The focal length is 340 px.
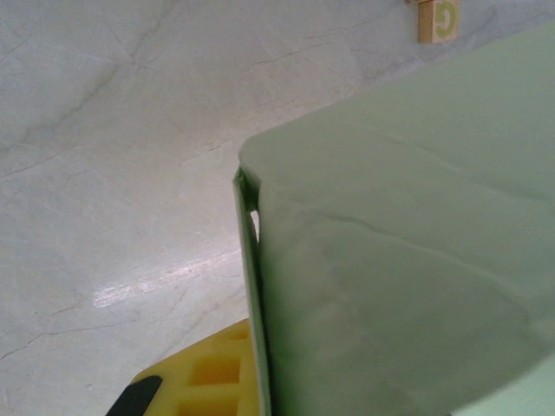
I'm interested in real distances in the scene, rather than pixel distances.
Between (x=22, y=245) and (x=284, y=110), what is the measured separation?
7.65 inches

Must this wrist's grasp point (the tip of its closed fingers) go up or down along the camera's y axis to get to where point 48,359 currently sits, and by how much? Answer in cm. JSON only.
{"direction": "down", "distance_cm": 7.1}

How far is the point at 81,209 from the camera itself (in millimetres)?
216

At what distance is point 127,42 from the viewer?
196 millimetres

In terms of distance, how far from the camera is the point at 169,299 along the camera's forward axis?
0.865 ft

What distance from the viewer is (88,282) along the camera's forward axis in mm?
232

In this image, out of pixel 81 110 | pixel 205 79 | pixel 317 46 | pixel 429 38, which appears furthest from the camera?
pixel 429 38

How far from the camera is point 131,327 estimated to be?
10.14 inches

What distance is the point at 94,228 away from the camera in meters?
0.22

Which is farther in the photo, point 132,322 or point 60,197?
point 132,322

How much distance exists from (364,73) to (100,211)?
0.22 m

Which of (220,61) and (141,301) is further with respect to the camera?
(141,301)

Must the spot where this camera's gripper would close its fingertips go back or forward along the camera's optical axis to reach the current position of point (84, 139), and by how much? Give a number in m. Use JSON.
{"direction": "forward", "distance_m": 0.111}

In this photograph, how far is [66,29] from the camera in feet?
0.60

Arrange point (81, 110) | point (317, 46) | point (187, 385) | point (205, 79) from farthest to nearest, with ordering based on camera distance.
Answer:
point (317, 46) → point (205, 79) → point (81, 110) → point (187, 385)

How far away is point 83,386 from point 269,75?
0.886 feet

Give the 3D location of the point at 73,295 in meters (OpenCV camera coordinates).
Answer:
(-0.136, 0.059, 0.231)

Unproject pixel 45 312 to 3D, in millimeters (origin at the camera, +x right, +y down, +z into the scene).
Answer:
(-153, 70, 227)

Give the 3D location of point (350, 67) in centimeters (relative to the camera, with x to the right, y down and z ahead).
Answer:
(6.1, -11.1, 26.4)

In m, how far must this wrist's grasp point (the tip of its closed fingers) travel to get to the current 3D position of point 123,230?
0.17

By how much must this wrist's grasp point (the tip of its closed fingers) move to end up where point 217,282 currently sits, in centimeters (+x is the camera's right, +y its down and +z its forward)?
(-4.6, 2.4, 18.4)

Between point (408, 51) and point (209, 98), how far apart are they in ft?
0.57

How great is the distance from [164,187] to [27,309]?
119 mm

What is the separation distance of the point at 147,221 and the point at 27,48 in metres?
0.12

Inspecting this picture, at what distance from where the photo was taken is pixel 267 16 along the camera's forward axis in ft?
0.74

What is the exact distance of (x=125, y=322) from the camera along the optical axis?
0.834ft

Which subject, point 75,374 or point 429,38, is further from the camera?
point 429,38
